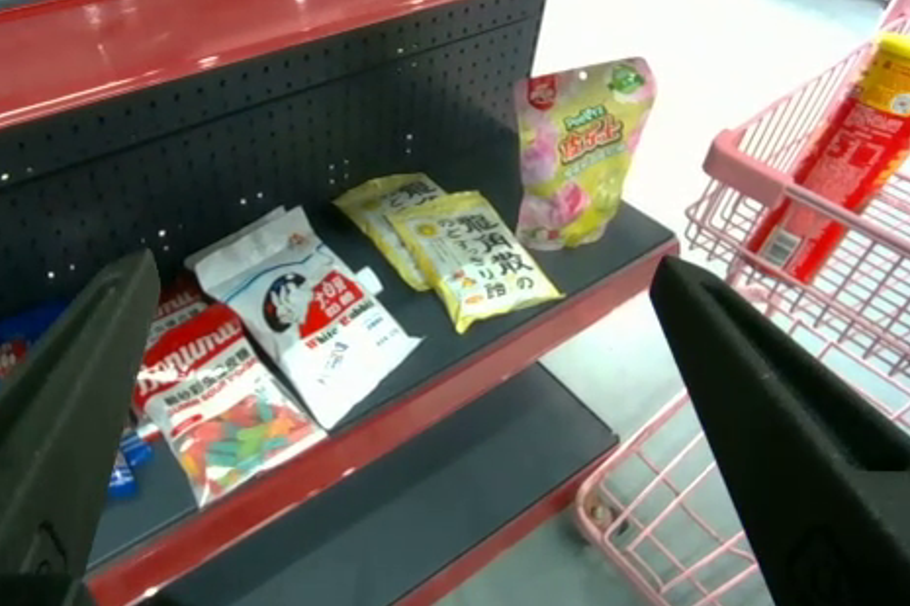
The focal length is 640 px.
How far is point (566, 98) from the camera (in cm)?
67.0
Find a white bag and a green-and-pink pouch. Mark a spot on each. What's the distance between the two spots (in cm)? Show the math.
White bag: pixel (304, 313), depth ≈ 63.1 cm
Green-and-pink pouch: pixel (580, 147), depth ≈ 68.9 cm
Offset in the image plane ≈ 34.4 cm
Depth offset = 68.9 - 63.1 = 5.8 cm
Straight-line distance = √(offset in the image plane² + depth offset²) = √(34.4² + 5.8²) = 34.9 cm
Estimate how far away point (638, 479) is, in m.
1.054
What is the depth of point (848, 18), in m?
2.677
